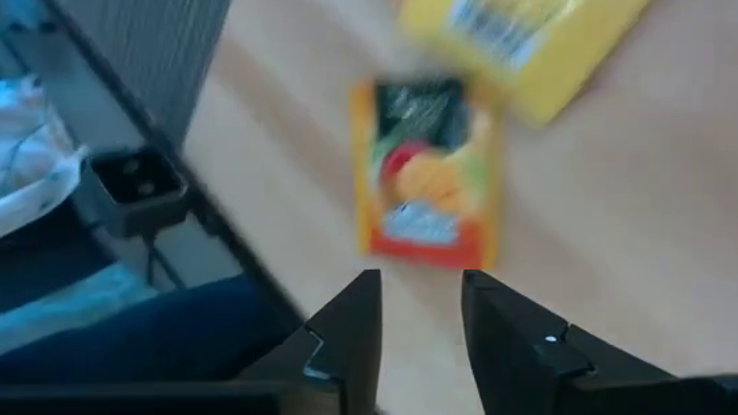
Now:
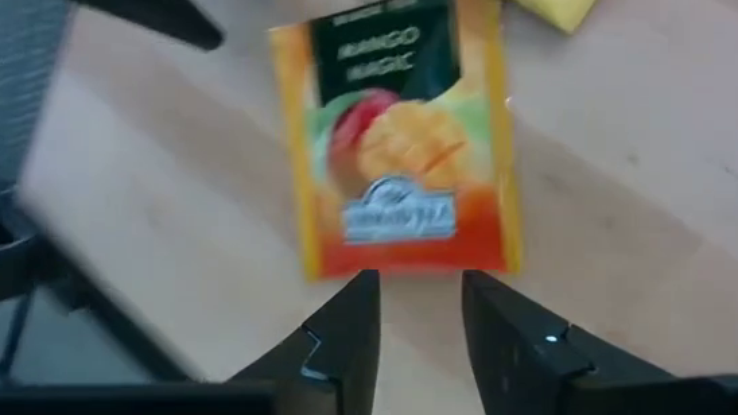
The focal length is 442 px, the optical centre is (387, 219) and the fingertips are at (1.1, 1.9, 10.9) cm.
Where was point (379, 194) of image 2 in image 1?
[409, 209]
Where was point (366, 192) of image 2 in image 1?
[402, 205]
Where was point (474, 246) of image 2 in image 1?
[465, 253]
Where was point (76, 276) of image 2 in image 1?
[214, 214]
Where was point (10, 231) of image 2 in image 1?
[175, 182]
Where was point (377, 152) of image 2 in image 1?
[411, 181]
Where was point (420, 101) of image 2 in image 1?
[443, 152]
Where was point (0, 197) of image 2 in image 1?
[171, 157]
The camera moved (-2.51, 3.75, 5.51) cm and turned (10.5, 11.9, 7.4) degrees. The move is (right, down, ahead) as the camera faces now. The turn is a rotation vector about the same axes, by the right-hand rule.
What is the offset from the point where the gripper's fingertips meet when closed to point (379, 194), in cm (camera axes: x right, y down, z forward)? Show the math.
In image 1: (409, 209)
Lens distortion: small
Corrected for the turn = (409, 209) rotated by (-10.5, -11.9, -7.4) degrees = (320, 294)
Parallax in y = 294 - 194 = 100 px
Pixels from centre = 294 - 219 = 75 px
Depth = (focal length * move down - pixels from centre * move ahead) / parallax = (442 * 3.75 - 75 * 5.51) / 100 = (1657.5 - 413.25) / 100 = 1244.25 / 100 = 12.4 cm
Right of the camera = (x - centre x) * depth / focal length = (379 - 387) * 12.4 / 442 = -0.2 cm
Down from the camera = (y - centre y) * depth / focal length = (194 - 219) * 12.4 / 442 = -0.7 cm
Offset = (right, down, depth) - fingertips = (-0.2, -0.7, 12.4) - (1.1, 1.9, 10.9) = (-1.3, -2.6, 1.5) cm
Is that point where the fingertips would close? no
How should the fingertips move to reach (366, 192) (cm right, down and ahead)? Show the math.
In image 1: (402, 205)
Lens distortion: small
Corrected for the turn = (402, 205) rotated by (-10.5, -11.9, -7.4) degrees = (312, 291)
Parallax in y = 291 - 192 = 99 px
Pixels from centre = 291 - 219 = 72 px
Depth = (focal length * move down - pixels from centre * move ahead) / parallax = (442 * 3.75 - 72 * 5.51) / 99 = (1657.5 - 396.72) / 99 = 1260.78 / 99 = 12.7 cm
Right of the camera = (x - centre x) * depth / focal length = (366 - 387) * 12.7 / 442 = -0.6 cm
Down from the camera = (y - centre y) * depth / focal length = (192 - 219) * 12.7 / 442 = -0.8 cm
Offset = (right, down, depth) - fingertips = (-0.6, -0.8, 12.7) - (1.1, 1.9, 10.9) = (-1.7, -2.7, 1.8) cm
Is that point where the fingertips would close? no
